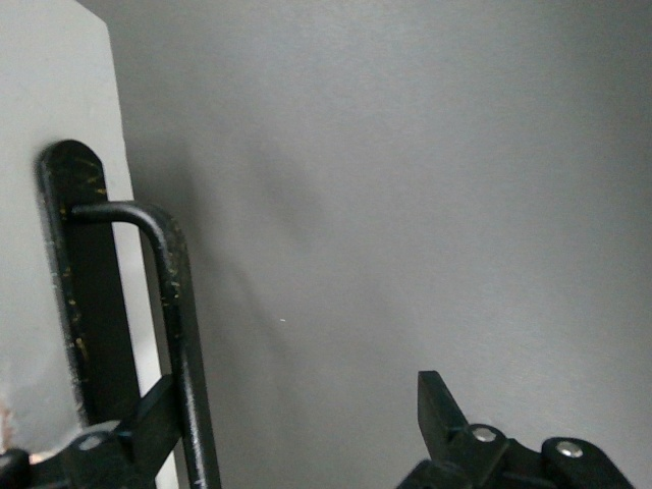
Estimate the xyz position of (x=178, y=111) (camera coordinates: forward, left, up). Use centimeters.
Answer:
(27.2, 10.4, 9.5)

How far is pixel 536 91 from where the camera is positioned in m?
0.26

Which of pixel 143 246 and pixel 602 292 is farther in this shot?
pixel 602 292

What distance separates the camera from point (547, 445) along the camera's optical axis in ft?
0.33

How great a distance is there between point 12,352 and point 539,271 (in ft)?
0.94

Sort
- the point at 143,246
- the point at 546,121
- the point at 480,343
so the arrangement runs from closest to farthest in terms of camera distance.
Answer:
the point at 143,246
the point at 546,121
the point at 480,343

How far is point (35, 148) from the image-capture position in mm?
127

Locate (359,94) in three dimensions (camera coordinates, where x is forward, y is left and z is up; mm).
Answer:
(263, -20, 103)

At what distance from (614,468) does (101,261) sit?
165 mm

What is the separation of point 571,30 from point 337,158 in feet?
0.55

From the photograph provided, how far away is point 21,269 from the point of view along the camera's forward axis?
119 mm

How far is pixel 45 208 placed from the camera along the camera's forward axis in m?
0.13

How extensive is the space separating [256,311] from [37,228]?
0.583 feet

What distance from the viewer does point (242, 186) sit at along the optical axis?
27.7cm

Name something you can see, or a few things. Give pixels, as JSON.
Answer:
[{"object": "black wire handle", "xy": [178, 306]}]

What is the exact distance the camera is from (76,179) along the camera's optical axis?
13.8 centimetres

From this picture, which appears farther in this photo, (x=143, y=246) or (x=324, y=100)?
(x=324, y=100)

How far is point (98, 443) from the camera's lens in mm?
104
